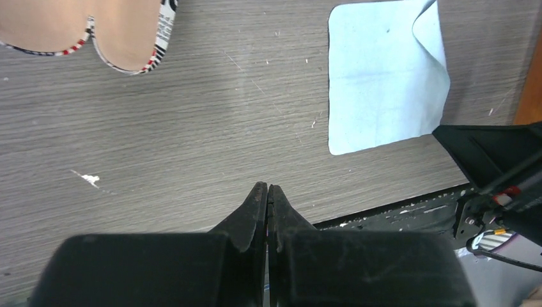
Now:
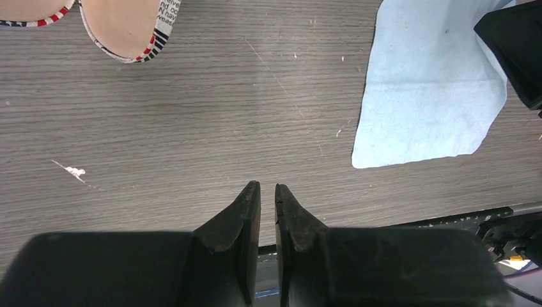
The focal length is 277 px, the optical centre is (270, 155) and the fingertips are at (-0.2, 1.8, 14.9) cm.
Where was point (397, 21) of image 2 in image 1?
[345, 26]
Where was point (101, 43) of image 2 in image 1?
[112, 62]
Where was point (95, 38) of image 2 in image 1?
[106, 60]
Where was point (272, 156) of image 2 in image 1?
[259, 150]
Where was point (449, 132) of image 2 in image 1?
[410, 115]
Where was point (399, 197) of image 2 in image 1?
[377, 179]
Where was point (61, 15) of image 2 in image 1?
[79, 46]
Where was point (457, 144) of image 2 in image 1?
[419, 126]
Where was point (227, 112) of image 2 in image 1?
[216, 114]
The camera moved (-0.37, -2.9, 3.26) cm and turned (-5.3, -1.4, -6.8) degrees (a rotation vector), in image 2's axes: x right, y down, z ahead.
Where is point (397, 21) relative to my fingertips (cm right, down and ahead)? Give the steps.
In image 1: (345, 26)
Lens distortion: small
Corrected for the turn = (345, 26) rotated by (5.3, 1.4, 6.8) degrees = (373, 3)
Shift in x = 373 − 397 = -24 px
Pixels from centre = 373 − 270 = 103 px
Depth = (focal length × move right − pixels from centre × move ahead) / shift = (277 × (-0.37) − 103 × 3.26) / (-24) = (-102.49 − 335.78) / (-24) = -438.27 / (-24) = 18.3 cm
Right of the camera = (x − centre x) × depth / focal length = (397 − 270) × 18.3 / 277 = 8.4 cm
Down from the camera = (y − centre y) × depth / focal length = (21 − 155) × 18.3 / 277 = -8.9 cm
Offset = (right, down, depth) − fingertips = (8.4, -8.9, 18.3) − (-0.2, 1.8, 14.9) = (8.6, -10.7, 3.4) cm
Between the fingers? no
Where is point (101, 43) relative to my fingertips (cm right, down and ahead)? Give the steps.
In image 1: (112, 62)
Lens distortion: small
Corrected for the turn = (112, 62) rotated by (5.3, 1.4, 6.8) degrees = (129, 16)
Shift in x = 129 − 101 = 28 px
Pixels from centre = 129 − 270 = -141 px
Depth = (focal length × move right − pixels from centre × move ahead) / shift = (277 × (-0.37) − (-141) × 3.26) / 28 = (-102.49 − (-459.66)) / 28 = 357.17 / 28 = 12.8 cm
Right of the camera = (x − centre x) × depth / focal length = (101 − 270) × 12.8 / 277 = -7.8 cm
Down from the camera = (y − centre y) × depth / focal length = (43 − 155) × 12.8 / 277 = -5.2 cm
Offset = (right, down, depth) − fingertips = (-7.8, -5.2, 12.8) − (-0.2, 1.8, 14.9) = (-7.6, -7.0, -2.1) cm
Between the fingers? no
